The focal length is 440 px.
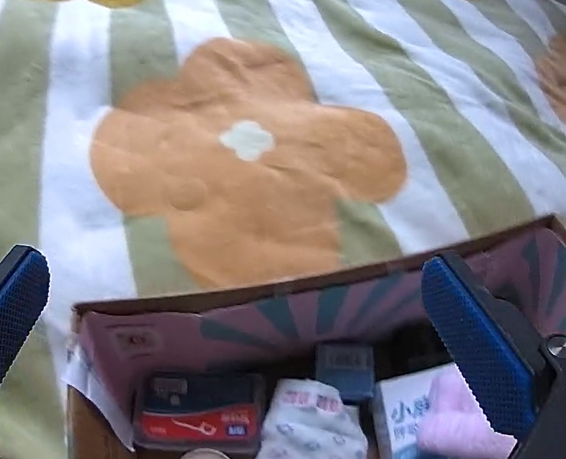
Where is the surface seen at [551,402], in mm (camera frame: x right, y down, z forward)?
(45, 31, 60)

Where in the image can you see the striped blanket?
[222, 88]

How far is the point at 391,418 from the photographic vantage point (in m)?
0.247

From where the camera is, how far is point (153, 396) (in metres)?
0.252

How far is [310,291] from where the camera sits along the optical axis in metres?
0.234

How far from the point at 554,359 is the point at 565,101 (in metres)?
0.587

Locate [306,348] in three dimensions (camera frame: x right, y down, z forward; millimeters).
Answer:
(16, 76, 274)

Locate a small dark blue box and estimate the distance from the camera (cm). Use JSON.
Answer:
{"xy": [345, 366], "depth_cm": 26.4}

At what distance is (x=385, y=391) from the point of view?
0.255 m

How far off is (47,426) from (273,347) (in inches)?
6.18

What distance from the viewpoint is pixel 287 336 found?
260mm

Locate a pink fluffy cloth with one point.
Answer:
[456,419]

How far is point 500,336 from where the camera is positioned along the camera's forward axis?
3.19 inches

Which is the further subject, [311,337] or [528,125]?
[528,125]

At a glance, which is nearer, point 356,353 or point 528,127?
point 356,353

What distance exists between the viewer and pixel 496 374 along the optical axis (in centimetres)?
8.0

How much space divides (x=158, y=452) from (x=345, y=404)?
4.67 inches

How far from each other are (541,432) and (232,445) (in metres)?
0.218

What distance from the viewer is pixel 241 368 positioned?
0.274m

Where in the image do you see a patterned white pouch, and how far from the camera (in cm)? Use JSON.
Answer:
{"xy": [312, 440], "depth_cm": 23.5}
